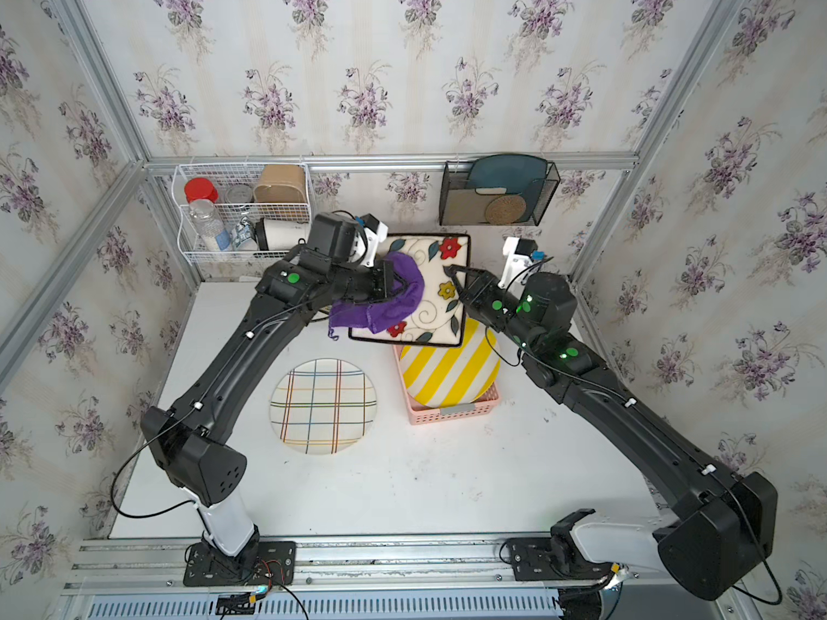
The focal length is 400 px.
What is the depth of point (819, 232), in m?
0.613
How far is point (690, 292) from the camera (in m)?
0.854
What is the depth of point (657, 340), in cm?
93.8
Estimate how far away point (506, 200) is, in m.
0.969
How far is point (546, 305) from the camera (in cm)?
53.5
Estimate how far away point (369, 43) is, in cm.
80.8
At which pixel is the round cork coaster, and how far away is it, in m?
(503, 209), 0.987 m
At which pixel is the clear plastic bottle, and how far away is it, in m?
(201, 211), 0.868 m
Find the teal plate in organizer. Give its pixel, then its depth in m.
(524, 176), 0.973 m
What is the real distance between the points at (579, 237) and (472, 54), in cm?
62.2
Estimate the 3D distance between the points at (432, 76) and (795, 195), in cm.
67.4
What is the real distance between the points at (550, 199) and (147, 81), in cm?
93.6
